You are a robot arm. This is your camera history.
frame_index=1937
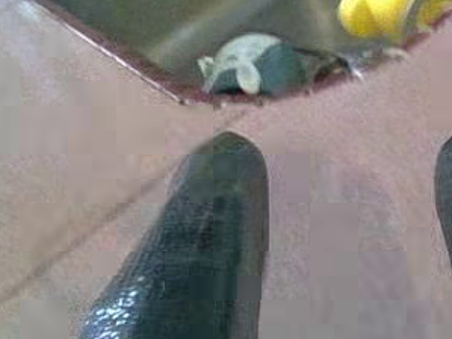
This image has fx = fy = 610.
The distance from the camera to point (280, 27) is 61.5 cm.
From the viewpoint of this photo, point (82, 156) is 26.8 cm away.
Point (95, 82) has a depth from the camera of 31.4 cm.
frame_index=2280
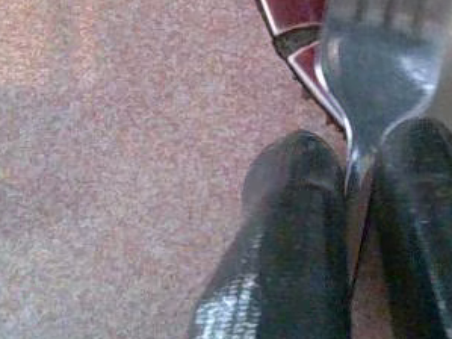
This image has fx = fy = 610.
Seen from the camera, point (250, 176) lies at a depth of 10.0 cm.
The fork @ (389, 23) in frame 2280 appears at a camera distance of 11.2 cm.
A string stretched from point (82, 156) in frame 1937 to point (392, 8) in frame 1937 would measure 26.7 cm.
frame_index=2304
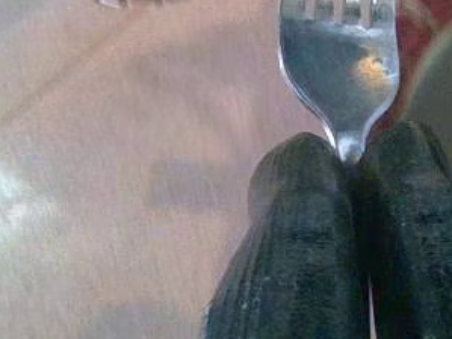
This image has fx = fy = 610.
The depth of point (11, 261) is 21.9 cm.
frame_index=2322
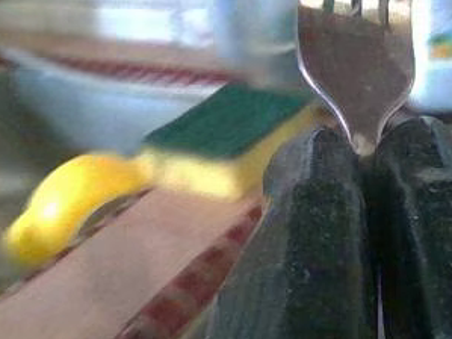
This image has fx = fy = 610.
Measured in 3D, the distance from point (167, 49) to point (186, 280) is 36.0 cm.
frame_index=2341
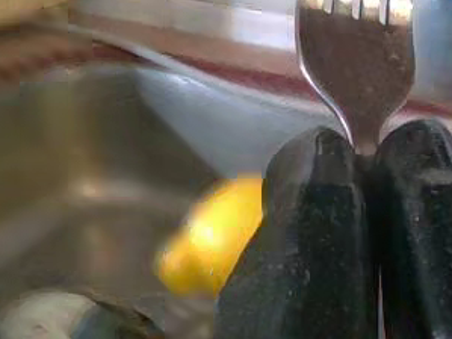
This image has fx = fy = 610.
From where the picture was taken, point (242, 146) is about 52.4 cm away.
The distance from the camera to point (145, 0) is 63.5 cm.
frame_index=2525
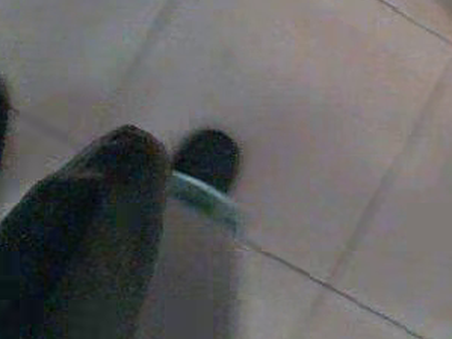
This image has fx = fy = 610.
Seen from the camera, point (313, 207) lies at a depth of 63.1 cm.
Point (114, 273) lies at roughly 7.9 cm from the camera.
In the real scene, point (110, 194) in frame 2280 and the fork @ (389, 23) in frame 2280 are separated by 6.0 cm, point to point.
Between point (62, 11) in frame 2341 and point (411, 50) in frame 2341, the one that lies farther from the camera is point (62, 11) in frame 2341.
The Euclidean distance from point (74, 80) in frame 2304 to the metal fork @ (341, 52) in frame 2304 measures 16.7 cm.
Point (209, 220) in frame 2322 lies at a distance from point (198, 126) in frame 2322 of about 6.8 cm.
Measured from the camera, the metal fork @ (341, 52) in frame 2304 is 11.5 cm away.
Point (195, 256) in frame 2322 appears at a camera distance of 28.3 cm.
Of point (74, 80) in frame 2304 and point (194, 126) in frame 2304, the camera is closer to point (194, 126) in frame 2304.
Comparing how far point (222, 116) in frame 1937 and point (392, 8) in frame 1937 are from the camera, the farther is point (392, 8) in frame 1937.
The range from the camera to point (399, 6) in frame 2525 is 59.9 cm.
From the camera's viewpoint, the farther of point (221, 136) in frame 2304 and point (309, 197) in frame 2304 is point (221, 136) in frame 2304.
